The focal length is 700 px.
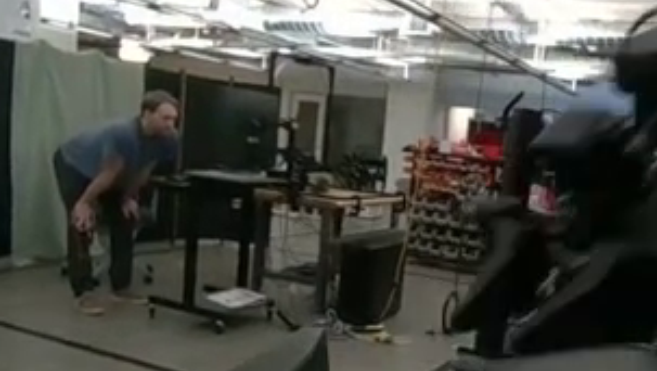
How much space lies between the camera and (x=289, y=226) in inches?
202.15

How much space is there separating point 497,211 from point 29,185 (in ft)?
18.152

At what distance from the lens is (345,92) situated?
18.548 ft

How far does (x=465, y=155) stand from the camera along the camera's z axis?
17.760ft

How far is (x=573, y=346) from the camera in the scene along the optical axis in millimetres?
346

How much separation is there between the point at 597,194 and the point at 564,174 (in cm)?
2.2

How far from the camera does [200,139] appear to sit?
5155mm

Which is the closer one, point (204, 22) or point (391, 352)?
point (391, 352)

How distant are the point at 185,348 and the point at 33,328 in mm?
909

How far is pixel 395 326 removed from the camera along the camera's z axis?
4.631 metres

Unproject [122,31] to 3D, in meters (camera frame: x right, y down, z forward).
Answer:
(-1.569, -1.192, 5.970)

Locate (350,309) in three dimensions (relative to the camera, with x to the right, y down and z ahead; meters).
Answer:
(0.152, 0.813, 4.619)

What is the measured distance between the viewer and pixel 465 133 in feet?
17.811

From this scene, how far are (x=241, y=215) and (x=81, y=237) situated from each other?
996 mm

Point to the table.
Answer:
[217,178]

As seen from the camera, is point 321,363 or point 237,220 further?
point 237,220

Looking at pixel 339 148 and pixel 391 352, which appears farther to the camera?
pixel 339 148

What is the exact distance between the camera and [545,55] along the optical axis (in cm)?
511.8
